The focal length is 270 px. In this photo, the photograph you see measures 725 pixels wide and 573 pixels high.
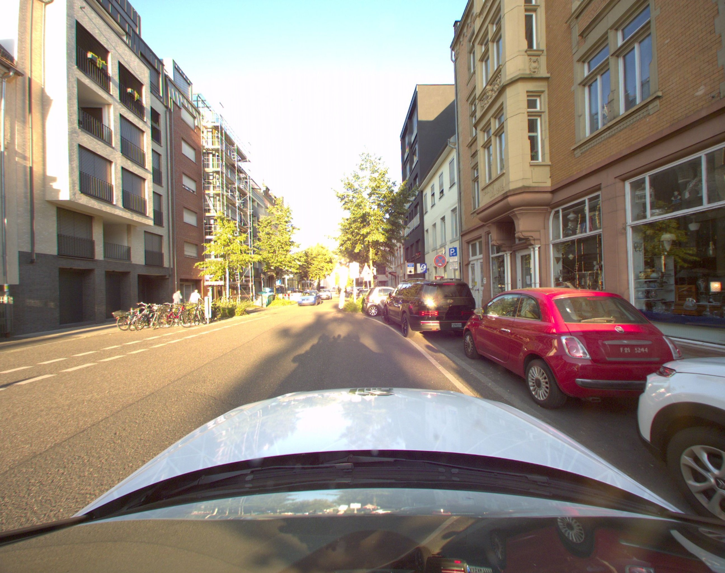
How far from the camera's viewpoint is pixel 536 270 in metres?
9.29

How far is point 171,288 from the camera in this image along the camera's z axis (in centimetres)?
2021

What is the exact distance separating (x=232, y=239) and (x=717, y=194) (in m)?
19.3

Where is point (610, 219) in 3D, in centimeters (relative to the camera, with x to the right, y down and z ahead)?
(614, -163, 685)

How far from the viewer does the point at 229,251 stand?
17218 millimetres

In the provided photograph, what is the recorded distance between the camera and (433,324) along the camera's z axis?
7246 mm

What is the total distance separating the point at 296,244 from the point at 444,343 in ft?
76.5

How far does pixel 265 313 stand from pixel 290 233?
10.7 meters

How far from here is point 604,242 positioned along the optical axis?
23.1ft

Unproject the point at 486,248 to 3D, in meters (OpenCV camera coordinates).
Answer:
(5.85, -1.74, 13.30)

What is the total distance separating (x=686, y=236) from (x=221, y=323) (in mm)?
17047

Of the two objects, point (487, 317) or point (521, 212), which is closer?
point (487, 317)

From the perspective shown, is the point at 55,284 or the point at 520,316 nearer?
the point at 520,316

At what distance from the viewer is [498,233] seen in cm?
1087

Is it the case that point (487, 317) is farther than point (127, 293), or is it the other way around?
point (127, 293)

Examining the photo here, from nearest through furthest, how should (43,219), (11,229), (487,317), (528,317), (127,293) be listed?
(528,317), (487,317), (11,229), (43,219), (127,293)

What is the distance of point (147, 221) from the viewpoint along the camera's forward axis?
54.9ft

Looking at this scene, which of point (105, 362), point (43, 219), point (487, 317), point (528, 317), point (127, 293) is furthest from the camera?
point (127, 293)

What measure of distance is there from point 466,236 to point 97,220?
20.1 meters

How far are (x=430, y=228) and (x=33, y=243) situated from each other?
74.2ft

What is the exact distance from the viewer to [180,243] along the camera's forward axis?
21.4 meters

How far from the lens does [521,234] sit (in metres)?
9.22

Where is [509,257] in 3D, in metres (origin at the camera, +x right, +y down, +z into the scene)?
(5.71, -1.10, 10.92)
